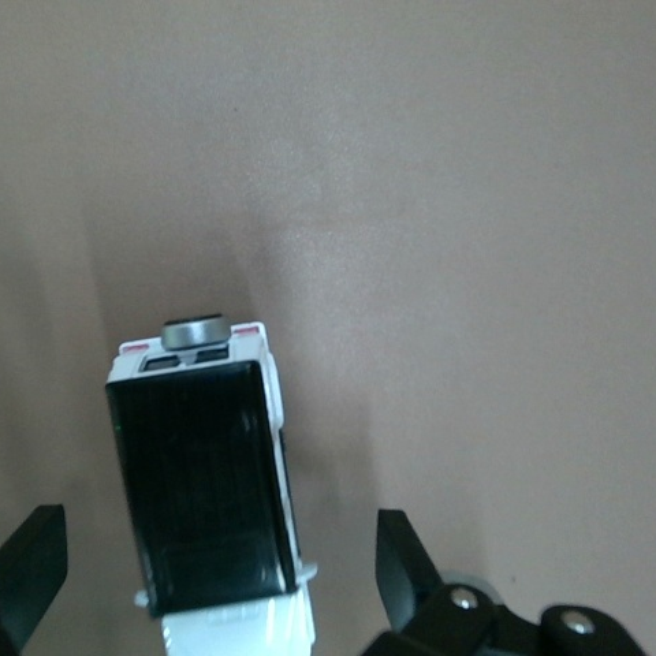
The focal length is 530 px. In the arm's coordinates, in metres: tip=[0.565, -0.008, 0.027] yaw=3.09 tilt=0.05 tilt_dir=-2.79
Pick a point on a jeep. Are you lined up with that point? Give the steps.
Jeep: pixel (208, 470)
Going straight down, the gripper lands at: (226, 522)
Offset right in the picture ≈ -0.003 m
Offset up in the picture ≈ 0.026 m
Picture right, in the arm's axes = (cos(yaw), sin(yaw)) = (cos(3.09), sin(3.09)) = (-0.999, 0.052)
Picture up, in the arm's axes = (-sin(yaw), cos(yaw)) = (-0.052, -0.999)
Move = offset right × picture right + offset up × picture up = -0.003 × (-0.999, 0.052) + 0.026 × (-0.052, -0.999) = (0.002, -0.026) m
New position = tip + move = (0.565, -0.008) + (0.002, -0.026) = (0.567, -0.034) m
Distance to move = √(0.002² + (-0.026)²) = 0.026 m
Lined up (within 0.02 m)? 0.026 ≥ 0.02, so no
